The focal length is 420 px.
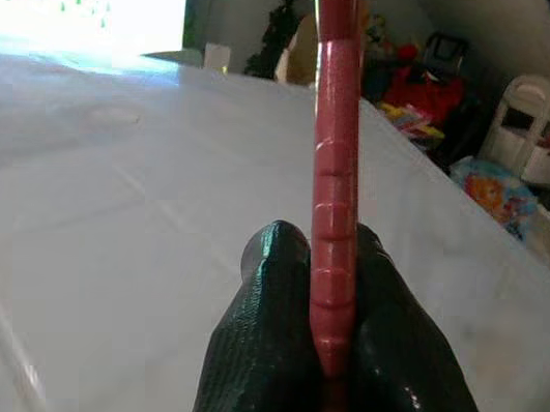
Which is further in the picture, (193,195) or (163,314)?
(193,195)

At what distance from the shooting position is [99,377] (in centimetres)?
15.7

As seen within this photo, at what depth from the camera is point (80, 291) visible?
19.6 centimetres

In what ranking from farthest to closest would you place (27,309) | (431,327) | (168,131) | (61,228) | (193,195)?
1. (168,131)
2. (193,195)
3. (61,228)
4. (27,309)
5. (431,327)

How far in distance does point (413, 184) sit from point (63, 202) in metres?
0.313

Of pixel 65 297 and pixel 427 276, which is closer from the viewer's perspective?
pixel 65 297

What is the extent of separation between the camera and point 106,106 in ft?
1.494

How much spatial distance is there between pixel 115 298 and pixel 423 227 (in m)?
0.238

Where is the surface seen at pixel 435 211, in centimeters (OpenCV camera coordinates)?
(14.0, 0.5, 36.7)

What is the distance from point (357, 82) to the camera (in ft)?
0.222

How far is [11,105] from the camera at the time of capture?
401 mm

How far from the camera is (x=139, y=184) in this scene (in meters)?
0.301

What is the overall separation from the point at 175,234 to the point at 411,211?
20.5 cm

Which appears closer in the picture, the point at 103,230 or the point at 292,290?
the point at 292,290

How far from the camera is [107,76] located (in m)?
0.575

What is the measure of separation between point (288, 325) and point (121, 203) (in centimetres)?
23.7

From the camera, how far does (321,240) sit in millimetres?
65

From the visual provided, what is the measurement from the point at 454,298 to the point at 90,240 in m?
0.213

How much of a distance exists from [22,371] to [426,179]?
396 millimetres

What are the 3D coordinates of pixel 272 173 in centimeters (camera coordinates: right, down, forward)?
(-0.2, -2.9, 37.2)

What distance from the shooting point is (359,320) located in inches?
2.48

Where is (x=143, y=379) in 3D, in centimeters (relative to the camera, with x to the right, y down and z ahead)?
(-5.0, 6.6, 16.0)

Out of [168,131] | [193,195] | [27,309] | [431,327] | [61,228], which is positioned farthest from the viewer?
[168,131]
